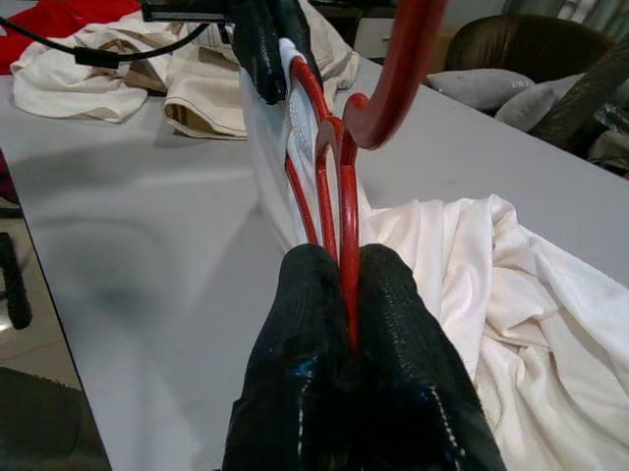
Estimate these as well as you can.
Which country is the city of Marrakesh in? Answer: Morocco
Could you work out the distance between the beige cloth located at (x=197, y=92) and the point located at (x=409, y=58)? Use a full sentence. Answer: The distance separating the beige cloth located at (x=197, y=92) and the point located at (x=409, y=58) is roughly 52.9 cm.
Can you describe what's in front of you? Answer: Black gripper fingers are holding a red clothes hanger over a grey table, with white, cream and beige fabric lying around it.
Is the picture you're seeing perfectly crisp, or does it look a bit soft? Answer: It looks a bit soft and grainy, without much fine detail.
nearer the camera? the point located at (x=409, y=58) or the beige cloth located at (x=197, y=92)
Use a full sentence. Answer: In the depth comparison of the point located at (x=409, y=58) and the beige cloth located at (x=197, y=92), the closer one is the point located at (x=409, y=58).
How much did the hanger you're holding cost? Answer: I can't tell its price from a picture.
